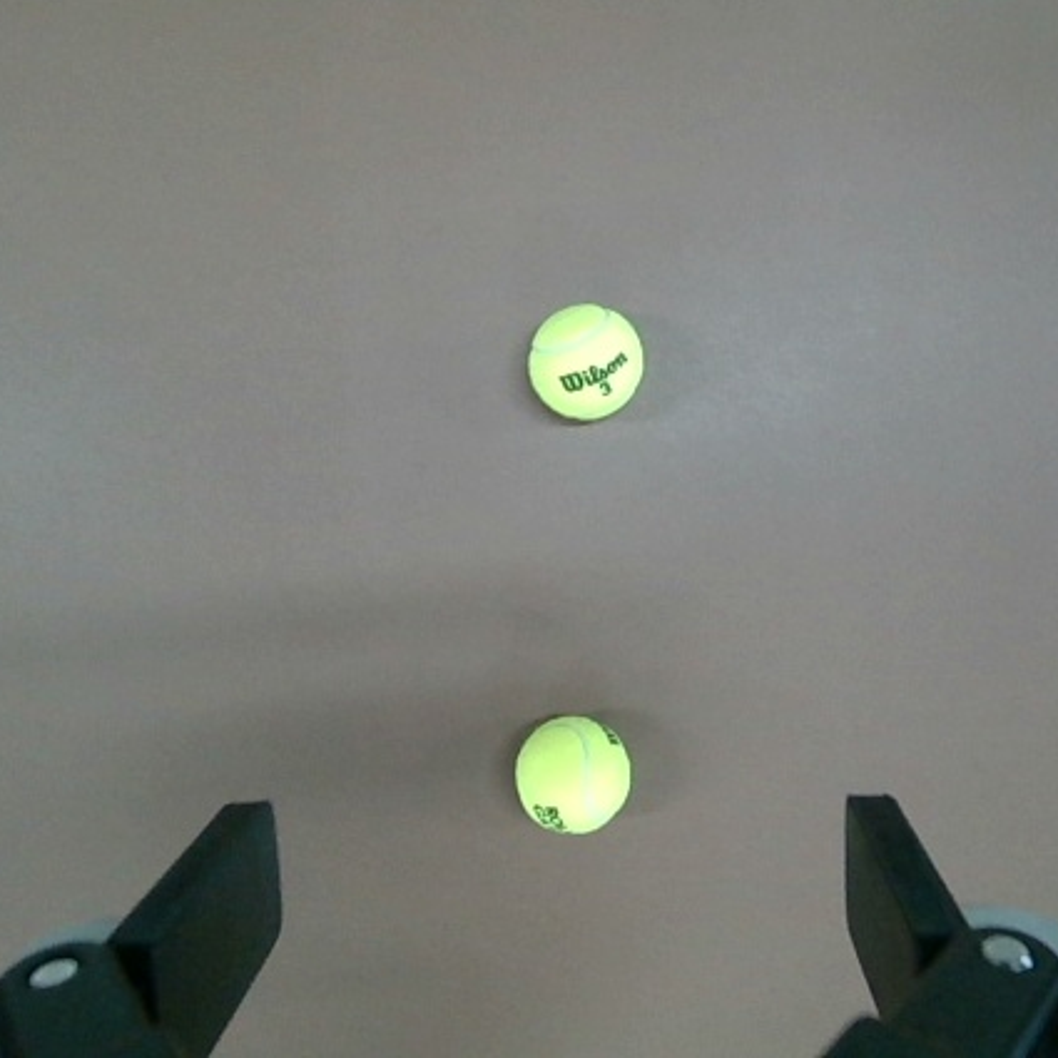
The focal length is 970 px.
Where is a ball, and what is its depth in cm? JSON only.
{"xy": [573, 770], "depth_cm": 55.2}
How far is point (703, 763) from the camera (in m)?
0.609
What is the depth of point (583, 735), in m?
0.570
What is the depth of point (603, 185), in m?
0.604
